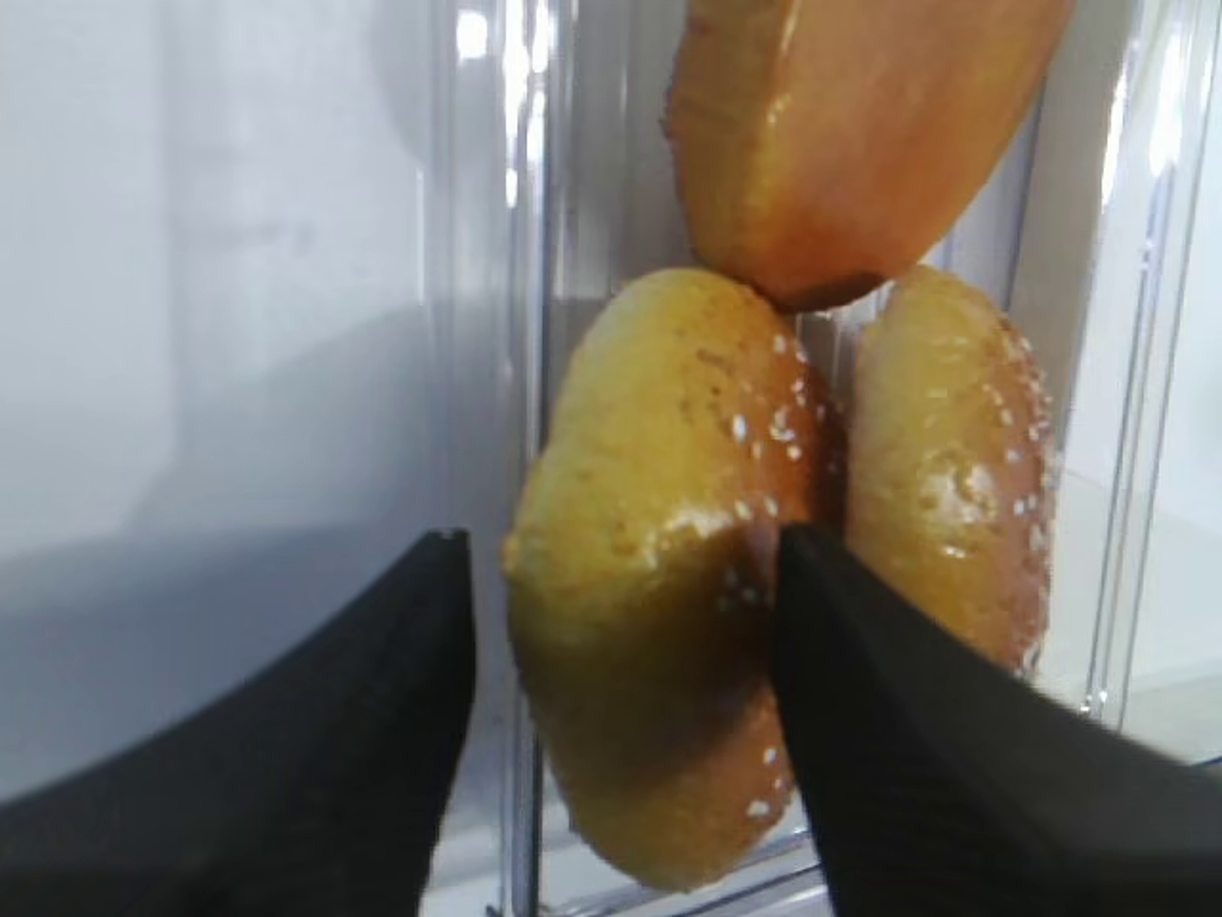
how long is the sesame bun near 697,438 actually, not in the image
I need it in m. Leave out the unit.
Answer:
0.083
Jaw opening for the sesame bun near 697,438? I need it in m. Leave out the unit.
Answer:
0.034
